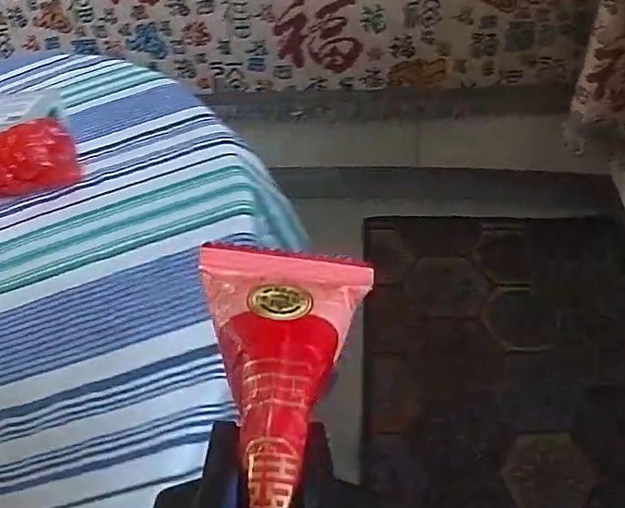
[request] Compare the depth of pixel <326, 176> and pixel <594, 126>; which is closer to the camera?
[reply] pixel <594, 126>
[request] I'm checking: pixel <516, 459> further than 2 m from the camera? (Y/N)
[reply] N
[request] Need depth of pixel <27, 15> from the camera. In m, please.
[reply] 0.727 m
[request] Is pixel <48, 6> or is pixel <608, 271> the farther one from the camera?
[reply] pixel <608, 271>
